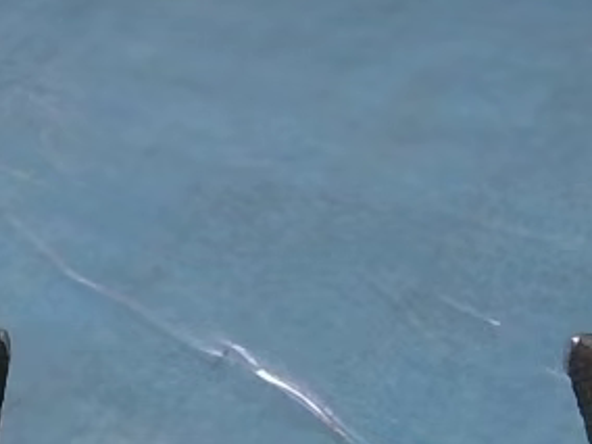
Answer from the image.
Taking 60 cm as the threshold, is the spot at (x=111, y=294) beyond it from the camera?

no

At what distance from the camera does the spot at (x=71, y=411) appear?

21 cm

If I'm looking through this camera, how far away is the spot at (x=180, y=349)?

22 cm

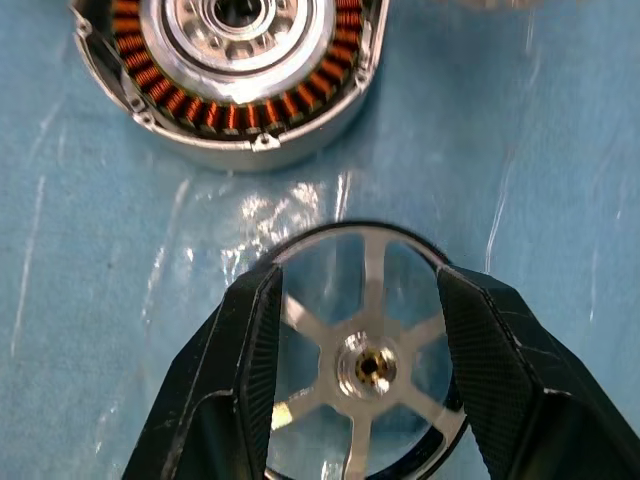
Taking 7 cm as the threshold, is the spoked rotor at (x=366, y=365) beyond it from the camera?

yes

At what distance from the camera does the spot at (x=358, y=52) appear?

12 cm

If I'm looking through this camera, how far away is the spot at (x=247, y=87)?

12 cm

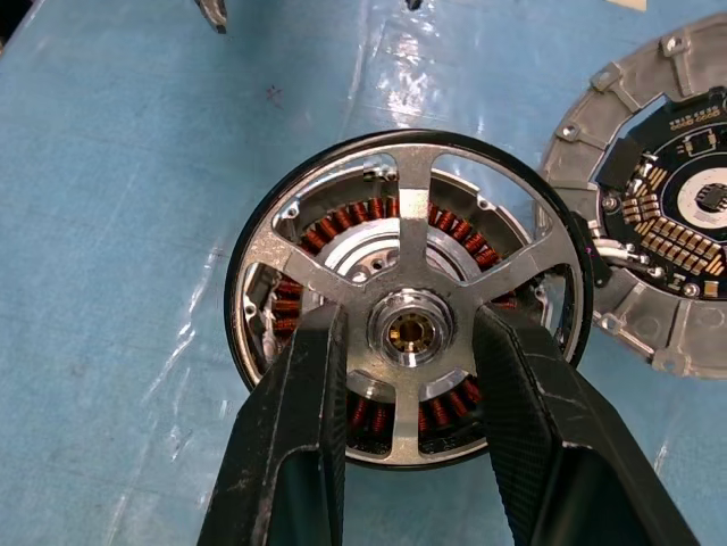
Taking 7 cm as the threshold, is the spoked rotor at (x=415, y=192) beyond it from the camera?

yes

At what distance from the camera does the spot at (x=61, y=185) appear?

17 cm

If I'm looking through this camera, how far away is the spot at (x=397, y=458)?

11 cm

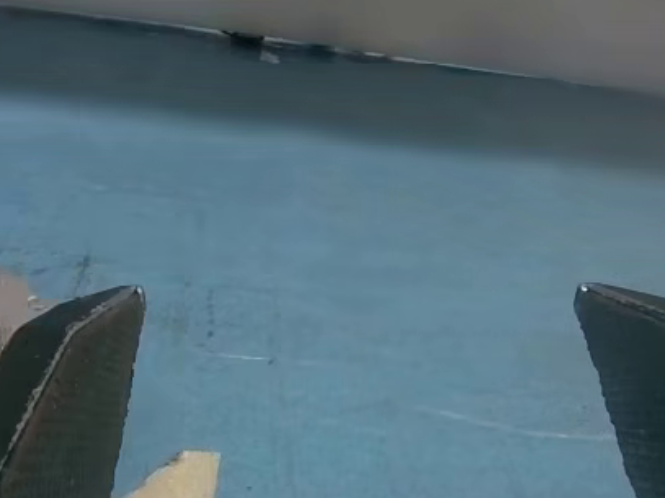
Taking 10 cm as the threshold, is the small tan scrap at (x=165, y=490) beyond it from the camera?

yes

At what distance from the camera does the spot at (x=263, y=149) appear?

42 cm

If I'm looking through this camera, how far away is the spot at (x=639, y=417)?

9 cm

